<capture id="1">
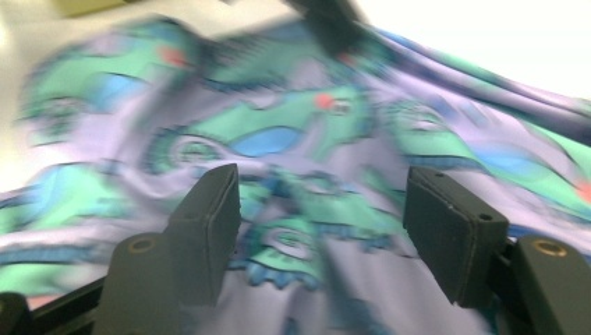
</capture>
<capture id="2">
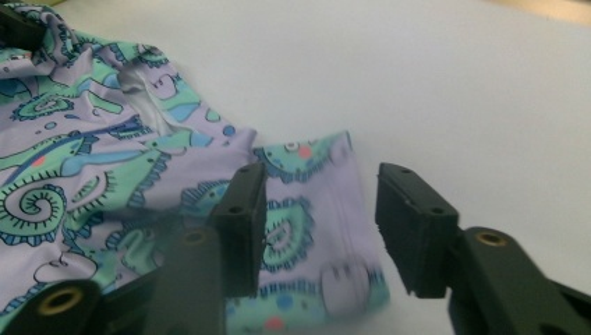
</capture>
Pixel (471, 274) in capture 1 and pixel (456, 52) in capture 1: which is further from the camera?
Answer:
pixel (456, 52) in capture 1
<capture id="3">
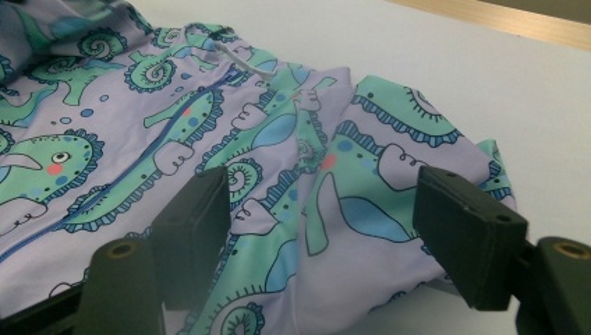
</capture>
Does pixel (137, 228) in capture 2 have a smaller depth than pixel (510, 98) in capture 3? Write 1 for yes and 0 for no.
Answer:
1
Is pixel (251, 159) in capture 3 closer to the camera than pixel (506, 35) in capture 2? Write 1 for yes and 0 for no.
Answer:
1
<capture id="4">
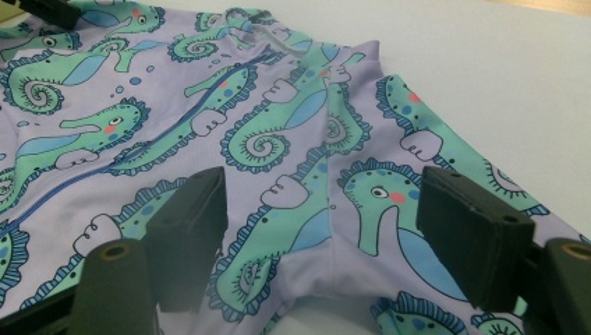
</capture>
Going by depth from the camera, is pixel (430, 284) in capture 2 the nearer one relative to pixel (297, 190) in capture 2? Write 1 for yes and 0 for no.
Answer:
1
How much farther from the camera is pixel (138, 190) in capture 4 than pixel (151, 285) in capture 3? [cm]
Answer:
11 centimetres
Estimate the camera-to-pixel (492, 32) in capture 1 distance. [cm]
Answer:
approximately 25 centimetres
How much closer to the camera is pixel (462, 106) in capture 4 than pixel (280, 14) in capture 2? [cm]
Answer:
9 centimetres
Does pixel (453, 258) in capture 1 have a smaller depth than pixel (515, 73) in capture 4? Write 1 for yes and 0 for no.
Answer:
1
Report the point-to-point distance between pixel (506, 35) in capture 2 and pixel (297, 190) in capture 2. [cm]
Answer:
approximately 24 centimetres
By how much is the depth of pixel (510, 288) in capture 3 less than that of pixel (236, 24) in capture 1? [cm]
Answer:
17 centimetres
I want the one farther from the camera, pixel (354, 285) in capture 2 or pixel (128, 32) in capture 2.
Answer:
pixel (128, 32) in capture 2
